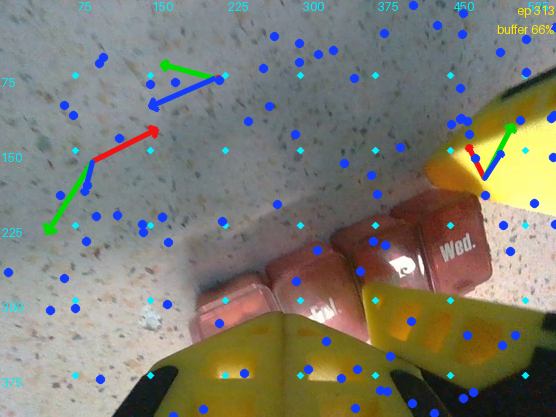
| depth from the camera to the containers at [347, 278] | 0.120 metres |
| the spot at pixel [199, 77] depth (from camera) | 0.116 metres |
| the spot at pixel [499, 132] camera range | 0.108 metres |
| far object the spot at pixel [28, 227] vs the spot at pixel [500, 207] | The spot at pixel [500, 207] |
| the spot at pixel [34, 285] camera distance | 0.115 metres |
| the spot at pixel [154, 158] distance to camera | 0.117 metres |
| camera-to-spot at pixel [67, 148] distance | 0.110 metres |
